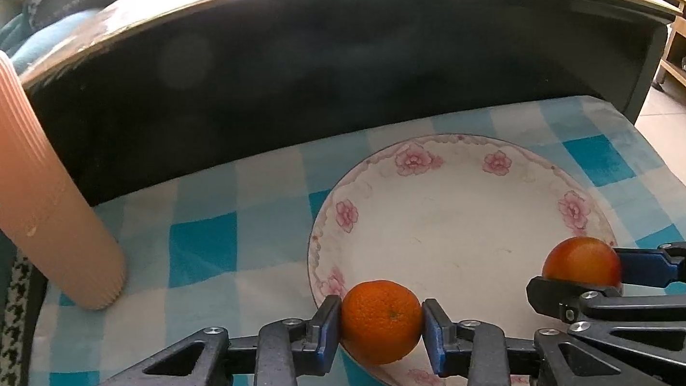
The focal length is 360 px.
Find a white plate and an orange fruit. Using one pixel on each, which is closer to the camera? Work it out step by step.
White plate: at (451, 217), depth ≈ 23.4 cm
Orange fruit: at (381, 319), depth ≈ 12.7 cm
Depths: 12.7 < 23.4
Answer: orange fruit
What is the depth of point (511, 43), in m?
0.259
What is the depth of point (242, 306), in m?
0.206
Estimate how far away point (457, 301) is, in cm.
20.1
